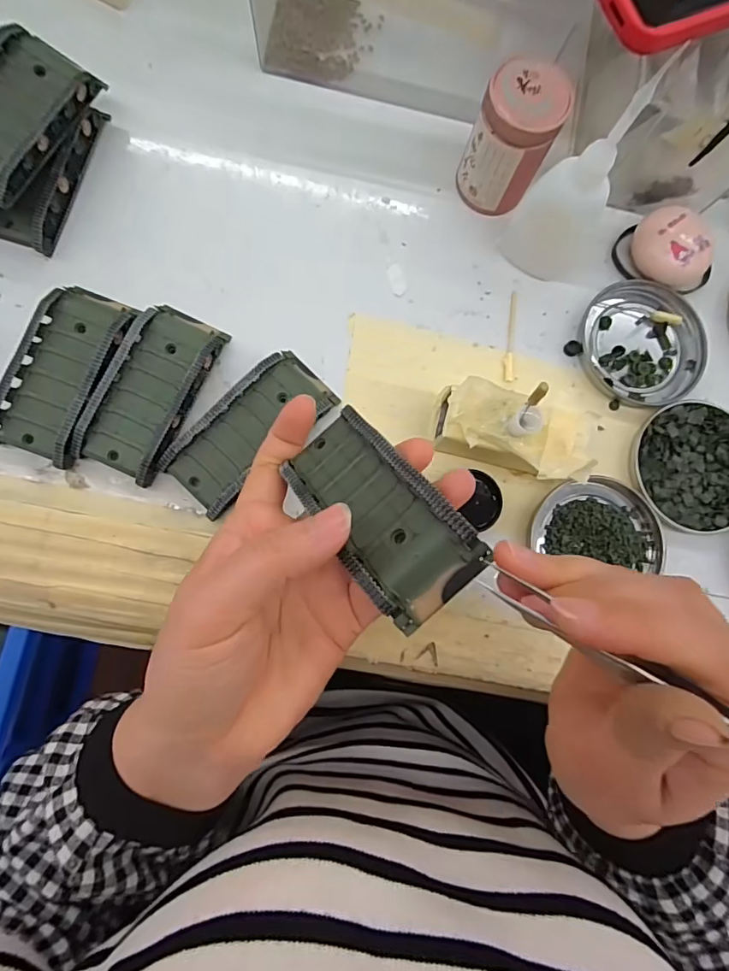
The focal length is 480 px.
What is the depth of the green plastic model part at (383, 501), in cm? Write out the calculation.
Opposite edges: (307, 444), (453, 597)
Real size ≈ 8.5 cm
Size in the image = sqrt((453 - 307)^2 + (597 - 444)^2) = 211 px
Depth = focal length * real size / size in the image = 480 * 8.5 / 211 = 19.3 cm
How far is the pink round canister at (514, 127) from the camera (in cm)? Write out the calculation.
Opposite edges: (551, 62), (468, 206)
Real size ≈ 9.6 cm
Size in the image = sqrt((551 - 468)^2 + (206 - 62)^2) = 166 px
Depth = focal length * real size / size in the image = 480 * 9.6 / 166 = 27.8 cm
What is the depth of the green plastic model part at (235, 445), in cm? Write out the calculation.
Opposite edges: (184, 488), (309, 369)
Real size ≈ 9.6 cm
Size in the image = sqrt((309 - 184)^2 + (488 - 369)^2) = 173 px
Depth = focal length * real size / size in the image = 480 * 9.6 / 173 = 26.6 cm
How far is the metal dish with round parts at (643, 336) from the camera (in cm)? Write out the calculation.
Opposite edges: (577, 339), (707, 339)
Real size ≈ 8.0 cm
Size in the image = 707 - 577 = 130 px
Depth = focal length * real size / size in the image = 480 * 8.0 / 130 = 29.5 cm
